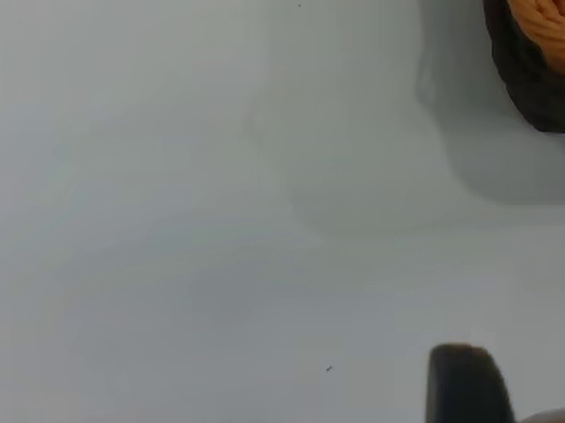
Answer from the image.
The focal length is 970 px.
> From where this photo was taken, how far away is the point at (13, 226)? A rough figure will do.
Depth: 53cm.
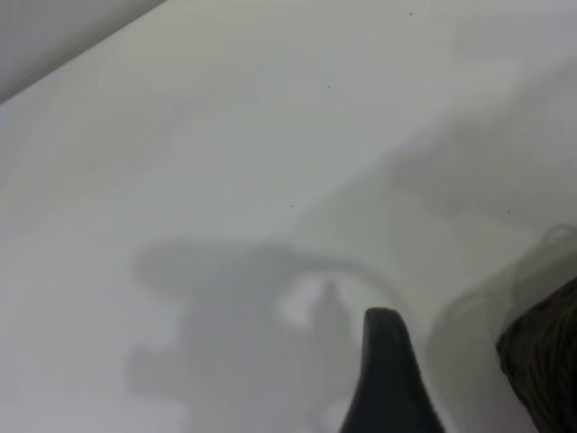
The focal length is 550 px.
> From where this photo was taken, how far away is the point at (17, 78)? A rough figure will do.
Depth: 38cm.
